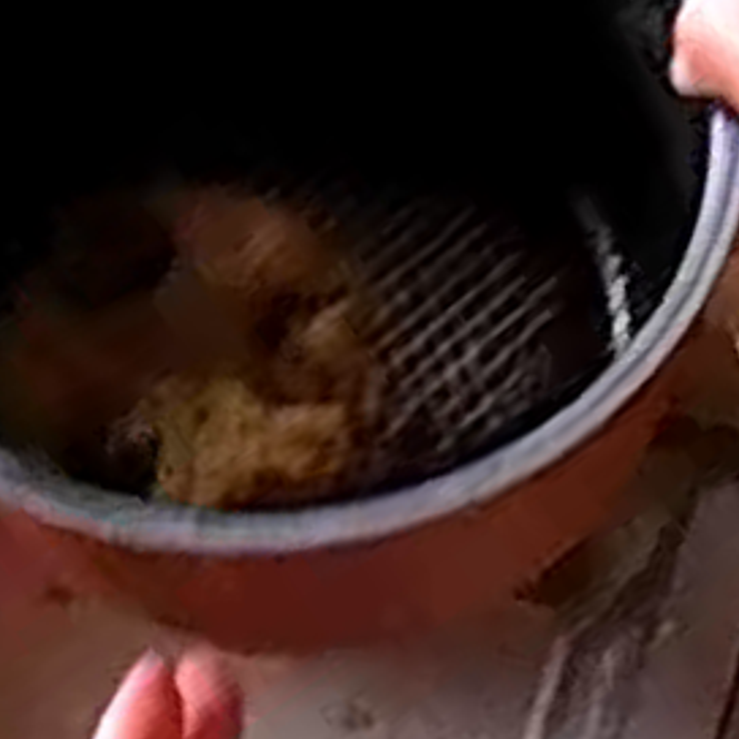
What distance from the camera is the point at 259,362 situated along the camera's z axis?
431mm

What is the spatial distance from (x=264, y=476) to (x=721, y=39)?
137mm

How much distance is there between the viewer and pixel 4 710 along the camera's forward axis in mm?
695

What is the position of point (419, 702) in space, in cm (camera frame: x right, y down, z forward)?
(1.8, 11.6, 67.1)

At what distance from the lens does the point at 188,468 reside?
1.339 feet

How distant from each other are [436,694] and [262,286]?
279 millimetres

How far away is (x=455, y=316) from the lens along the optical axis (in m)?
0.459

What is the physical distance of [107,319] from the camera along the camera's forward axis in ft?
1.504

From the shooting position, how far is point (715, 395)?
483 mm

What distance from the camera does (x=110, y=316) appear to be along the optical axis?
0.459 m

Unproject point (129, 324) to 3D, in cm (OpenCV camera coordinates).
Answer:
(-5.7, -1.0, 46.0)

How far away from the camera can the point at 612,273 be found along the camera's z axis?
462mm

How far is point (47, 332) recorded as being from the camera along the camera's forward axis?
1.477 ft

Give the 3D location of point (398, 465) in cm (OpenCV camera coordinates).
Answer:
(0.7, 2.2, 44.5)
